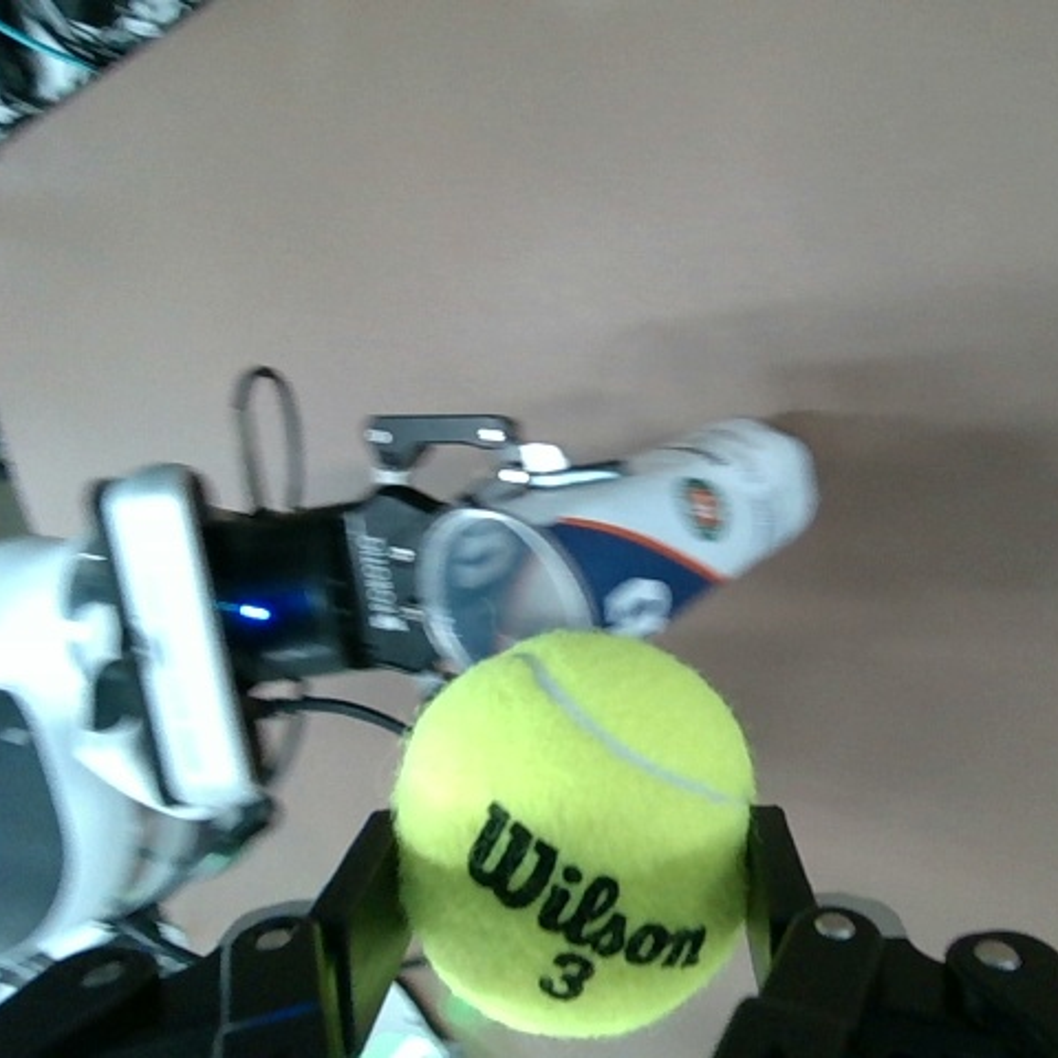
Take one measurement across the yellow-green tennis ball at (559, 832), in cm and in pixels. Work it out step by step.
Actual span ~ 5.7 cm
Endpoints: (395, 822), (743, 845)
Apparent span = sqrt((743 - 395)**2 + (845 - 822)**2) = 349 px
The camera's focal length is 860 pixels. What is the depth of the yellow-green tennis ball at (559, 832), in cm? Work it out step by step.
Depth = focal length * actual span / apparent span = 860 * 5.7 / 349 = 14.0 cm
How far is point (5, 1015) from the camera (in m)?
0.098
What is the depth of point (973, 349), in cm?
39.2
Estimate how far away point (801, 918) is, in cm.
11.5
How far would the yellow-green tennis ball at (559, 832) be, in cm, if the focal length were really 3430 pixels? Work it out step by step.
Depth = focal length * actual span / apparent span = 3430 * 5.7 / 349 = 56.0 cm
